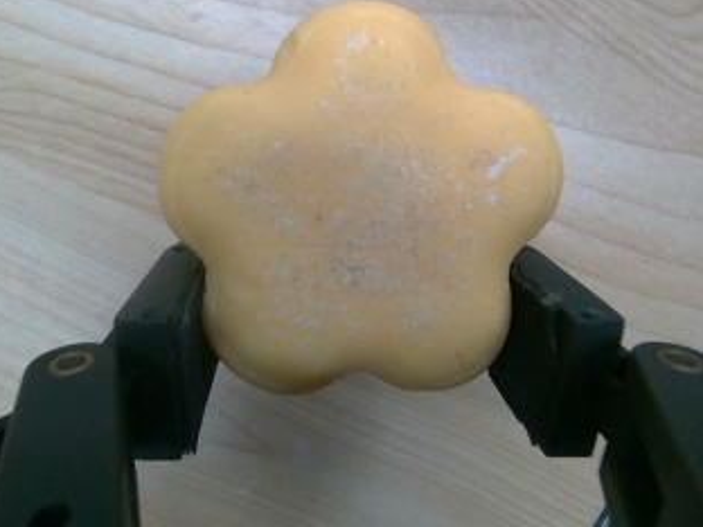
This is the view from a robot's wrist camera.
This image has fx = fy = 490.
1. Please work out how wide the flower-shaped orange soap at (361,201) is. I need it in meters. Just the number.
0.059
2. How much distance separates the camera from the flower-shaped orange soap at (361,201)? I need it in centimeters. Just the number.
7.0
